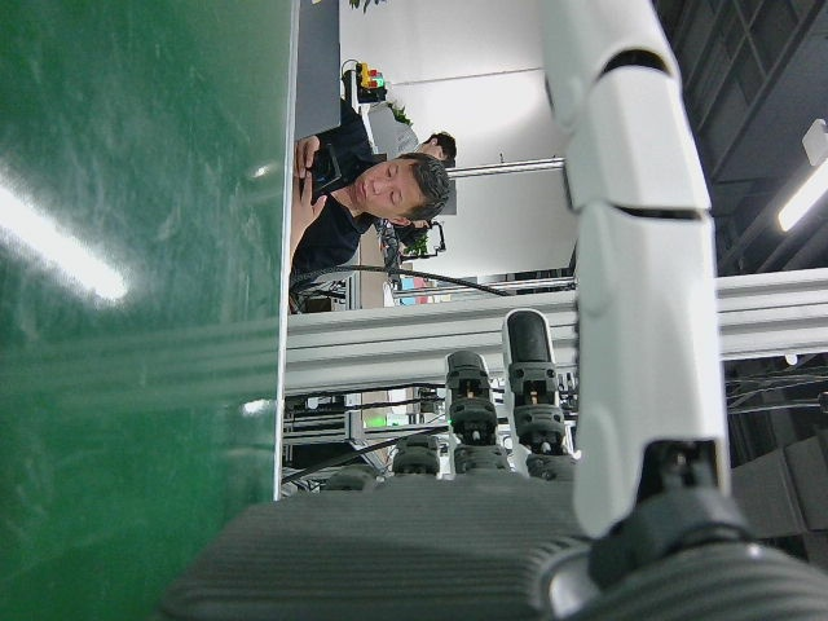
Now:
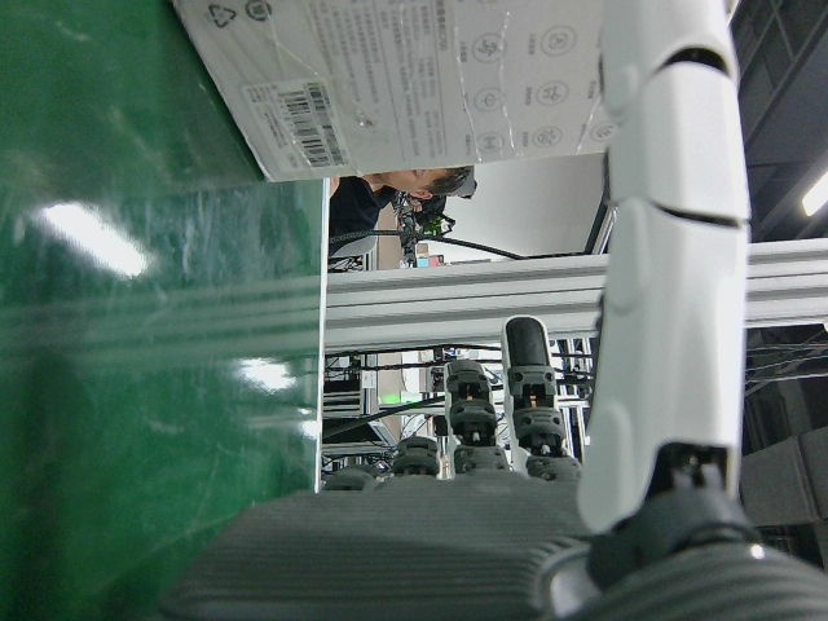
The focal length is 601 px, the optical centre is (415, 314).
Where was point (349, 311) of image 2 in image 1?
[329, 351]
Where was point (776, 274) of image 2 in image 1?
[744, 308]
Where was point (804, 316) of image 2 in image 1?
[772, 348]
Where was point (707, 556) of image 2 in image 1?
on the gripper
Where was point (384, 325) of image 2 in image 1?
[362, 365]
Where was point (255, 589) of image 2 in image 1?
on the gripper
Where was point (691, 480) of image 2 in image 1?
on the gripper
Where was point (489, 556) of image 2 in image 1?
on the gripper
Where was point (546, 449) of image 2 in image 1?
on the gripper
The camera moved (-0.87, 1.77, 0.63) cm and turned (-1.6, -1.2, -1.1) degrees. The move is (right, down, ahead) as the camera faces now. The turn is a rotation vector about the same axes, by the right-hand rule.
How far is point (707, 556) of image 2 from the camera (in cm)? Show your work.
In image 1: it moves with the camera, so can't triangulate
Depth ≈ 6.3 cm
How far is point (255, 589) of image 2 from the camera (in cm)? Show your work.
In image 1: it moves with the camera, so can't triangulate
Depth ≈ 7.9 cm
